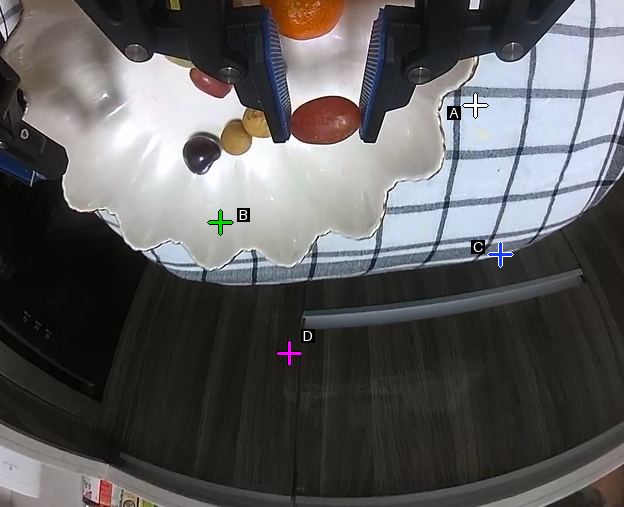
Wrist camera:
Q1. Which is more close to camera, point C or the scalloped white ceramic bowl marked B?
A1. scalloped white ceramic bowl marked B

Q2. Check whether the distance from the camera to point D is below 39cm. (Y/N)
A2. N

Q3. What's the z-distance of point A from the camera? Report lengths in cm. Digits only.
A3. 18.4

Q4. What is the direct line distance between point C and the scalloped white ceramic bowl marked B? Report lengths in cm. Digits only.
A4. 30.0

